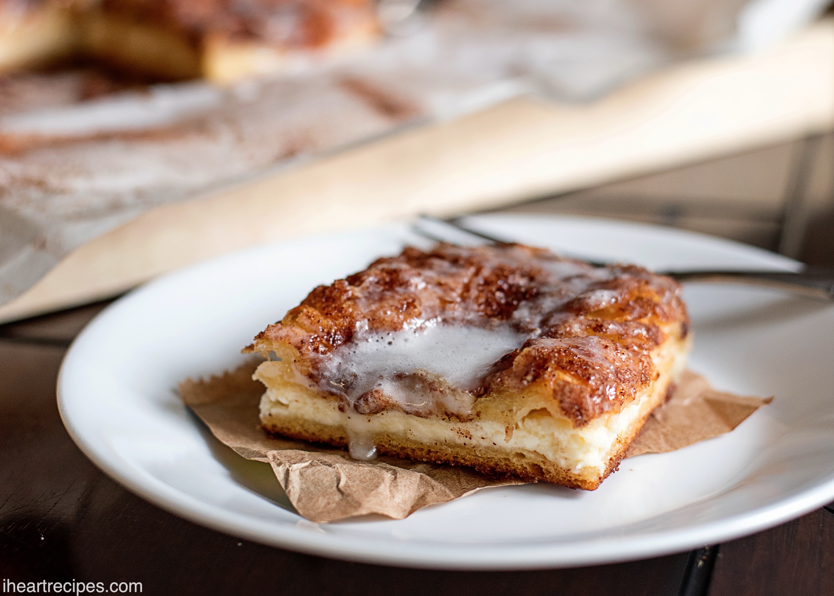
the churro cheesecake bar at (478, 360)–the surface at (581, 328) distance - 1 in.
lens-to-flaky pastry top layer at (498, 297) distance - 11 in.
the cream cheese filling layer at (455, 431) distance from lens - 10 in.
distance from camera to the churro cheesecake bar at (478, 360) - 10 in.
